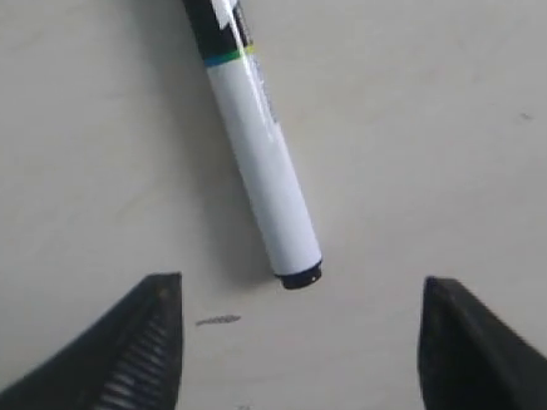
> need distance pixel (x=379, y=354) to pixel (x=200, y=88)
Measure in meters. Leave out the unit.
0.103
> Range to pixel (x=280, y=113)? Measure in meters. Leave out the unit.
0.181
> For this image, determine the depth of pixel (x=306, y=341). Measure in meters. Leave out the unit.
0.201
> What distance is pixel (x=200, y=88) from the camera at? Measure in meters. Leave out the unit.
0.178
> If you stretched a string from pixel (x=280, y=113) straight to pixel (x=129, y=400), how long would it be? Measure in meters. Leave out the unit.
0.108
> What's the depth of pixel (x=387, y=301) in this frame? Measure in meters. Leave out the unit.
0.200
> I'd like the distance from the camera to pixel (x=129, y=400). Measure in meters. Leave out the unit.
0.091
